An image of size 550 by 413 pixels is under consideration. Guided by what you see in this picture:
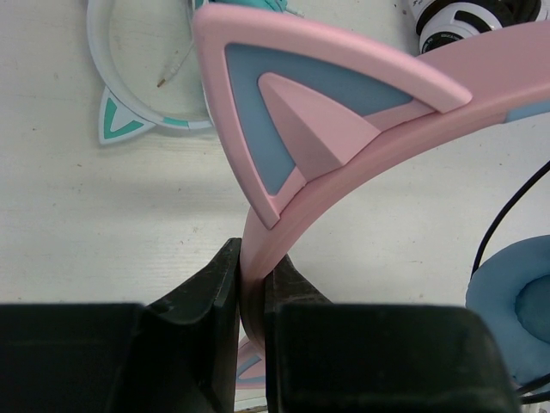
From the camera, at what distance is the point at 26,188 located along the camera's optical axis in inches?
11.90

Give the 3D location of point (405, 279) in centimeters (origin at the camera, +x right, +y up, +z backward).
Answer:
(18.8, -9.5, -46.2)

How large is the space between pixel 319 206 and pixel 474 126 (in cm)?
3.7

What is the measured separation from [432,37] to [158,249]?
38.7cm

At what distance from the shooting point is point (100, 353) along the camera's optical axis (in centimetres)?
3.3

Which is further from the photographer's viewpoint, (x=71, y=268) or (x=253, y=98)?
(x=71, y=268)

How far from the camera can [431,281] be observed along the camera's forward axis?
18.85 inches

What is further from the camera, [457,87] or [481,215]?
[481,215]

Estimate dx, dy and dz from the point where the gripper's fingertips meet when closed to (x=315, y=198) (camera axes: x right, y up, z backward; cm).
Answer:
(1.7, 1.9, 6.8)

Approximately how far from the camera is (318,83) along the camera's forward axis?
0.217 ft

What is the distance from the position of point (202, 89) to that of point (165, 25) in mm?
69

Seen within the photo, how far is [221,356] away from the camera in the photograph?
8.3 cm

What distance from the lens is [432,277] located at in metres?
0.479

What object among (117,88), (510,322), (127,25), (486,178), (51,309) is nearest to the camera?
(51,309)

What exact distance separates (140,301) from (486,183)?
502mm

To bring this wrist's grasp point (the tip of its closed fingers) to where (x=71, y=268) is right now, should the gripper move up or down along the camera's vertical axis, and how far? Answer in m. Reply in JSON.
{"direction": "down", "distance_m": 0.040}

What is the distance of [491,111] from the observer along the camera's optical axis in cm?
6.5

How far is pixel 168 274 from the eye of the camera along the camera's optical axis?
35.3cm

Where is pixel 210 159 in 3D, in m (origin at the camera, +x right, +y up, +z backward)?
(-0.062, 0.053, -0.357)

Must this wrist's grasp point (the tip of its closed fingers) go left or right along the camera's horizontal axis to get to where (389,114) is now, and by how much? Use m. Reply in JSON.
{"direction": "right", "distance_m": 0.030}

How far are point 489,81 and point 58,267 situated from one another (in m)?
0.358

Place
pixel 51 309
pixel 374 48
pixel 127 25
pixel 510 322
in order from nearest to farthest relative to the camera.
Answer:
pixel 51 309, pixel 374 48, pixel 510 322, pixel 127 25

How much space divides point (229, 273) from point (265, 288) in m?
0.014

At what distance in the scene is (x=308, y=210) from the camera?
8.4cm

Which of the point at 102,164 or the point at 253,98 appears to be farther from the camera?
the point at 102,164

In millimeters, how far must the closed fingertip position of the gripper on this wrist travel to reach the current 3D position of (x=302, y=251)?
260

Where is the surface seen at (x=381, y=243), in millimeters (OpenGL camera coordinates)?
(149, -44, -443)
